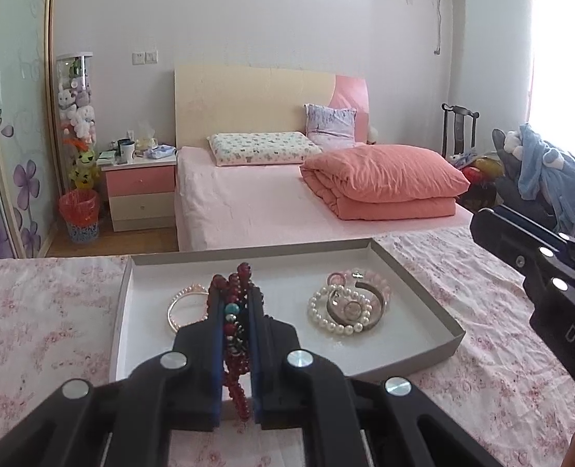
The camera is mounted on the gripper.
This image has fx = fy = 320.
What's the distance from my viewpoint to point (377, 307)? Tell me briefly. Roughly 34.4 cm from the viewpoint.
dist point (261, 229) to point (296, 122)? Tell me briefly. Looks like 133.8 cm.
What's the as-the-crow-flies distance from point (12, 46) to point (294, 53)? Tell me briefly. It comes to 187.2 cm.
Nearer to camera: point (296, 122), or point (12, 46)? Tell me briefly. That would be point (12, 46).
